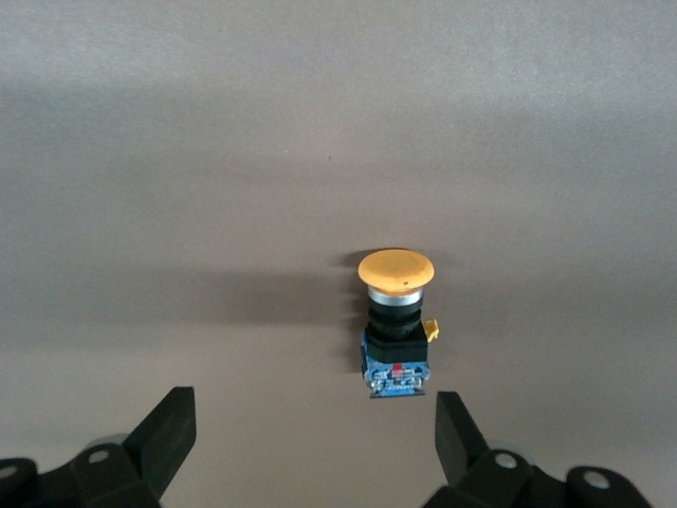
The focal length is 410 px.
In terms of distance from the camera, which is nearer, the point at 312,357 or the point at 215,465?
the point at 312,357

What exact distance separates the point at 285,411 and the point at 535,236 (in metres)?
0.189

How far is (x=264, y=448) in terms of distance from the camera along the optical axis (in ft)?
0.923

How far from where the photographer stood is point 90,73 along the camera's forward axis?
19.2 cm

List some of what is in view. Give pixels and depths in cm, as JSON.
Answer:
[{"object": "button", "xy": [397, 318], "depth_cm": 21.2}]

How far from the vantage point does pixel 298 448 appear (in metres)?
0.282

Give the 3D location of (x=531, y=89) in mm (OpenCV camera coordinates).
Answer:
(93, -83, 200)

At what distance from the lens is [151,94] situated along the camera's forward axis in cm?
19.6

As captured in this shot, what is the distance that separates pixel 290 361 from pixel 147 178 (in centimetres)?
13.3

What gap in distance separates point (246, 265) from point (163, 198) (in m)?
0.056

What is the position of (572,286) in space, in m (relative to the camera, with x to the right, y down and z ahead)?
(0.137, 0.016, 0.242)

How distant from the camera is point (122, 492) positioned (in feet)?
0.275

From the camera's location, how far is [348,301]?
0.241 m

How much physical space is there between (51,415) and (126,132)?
7.68 inches

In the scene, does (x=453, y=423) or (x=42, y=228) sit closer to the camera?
(x=453, y=423)

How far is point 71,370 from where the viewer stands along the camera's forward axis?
25.3 centimetres

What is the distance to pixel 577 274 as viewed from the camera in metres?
0.239

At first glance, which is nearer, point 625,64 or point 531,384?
point 625,64
